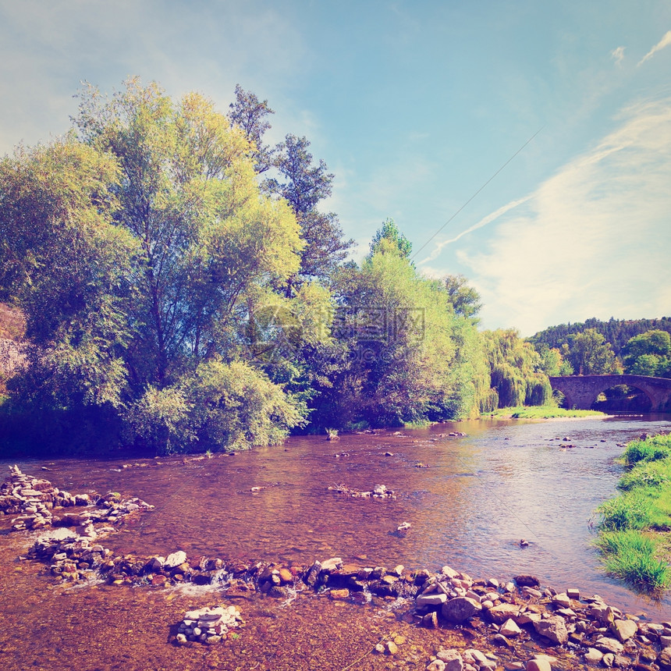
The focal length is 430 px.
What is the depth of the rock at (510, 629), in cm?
591.8
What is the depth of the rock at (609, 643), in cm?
550.0
